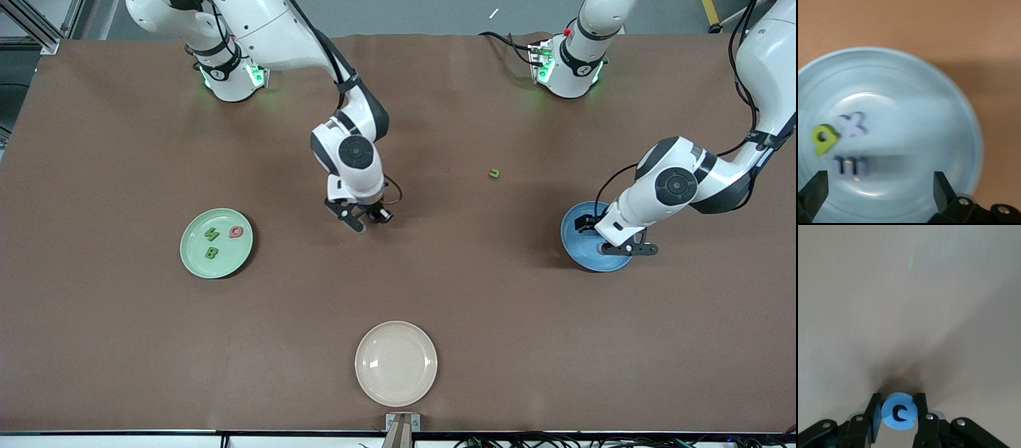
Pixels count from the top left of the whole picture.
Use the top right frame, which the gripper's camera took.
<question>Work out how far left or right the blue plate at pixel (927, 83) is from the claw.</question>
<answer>42 mm to the right to line up with the blue plate at pixel (927, 83).</answer>
